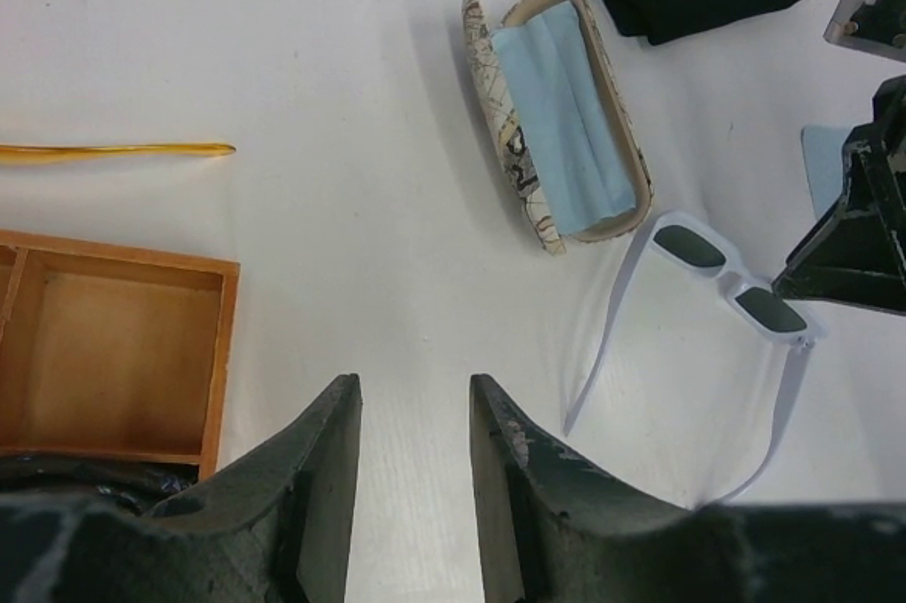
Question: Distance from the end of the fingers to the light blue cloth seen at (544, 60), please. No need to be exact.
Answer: Approximately 0.29 metres.

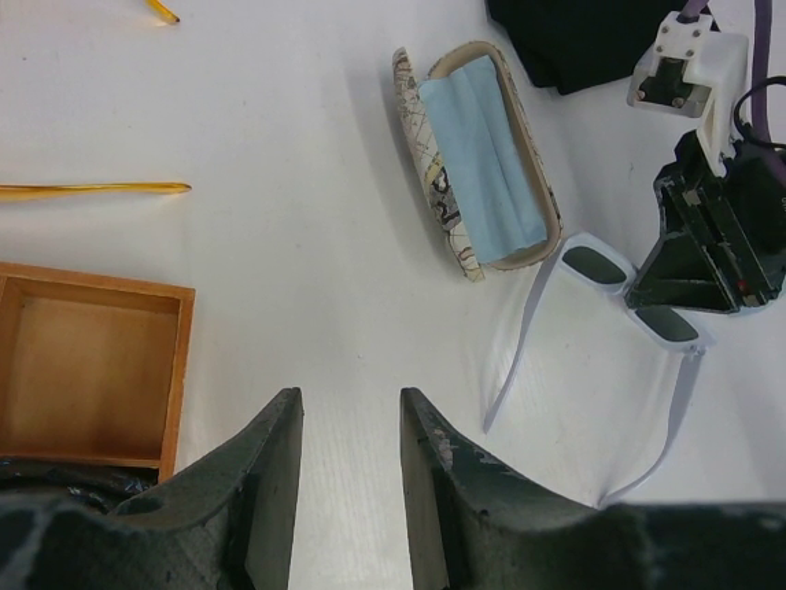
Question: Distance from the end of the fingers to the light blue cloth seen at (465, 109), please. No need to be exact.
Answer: Approximately 0.29 metres.

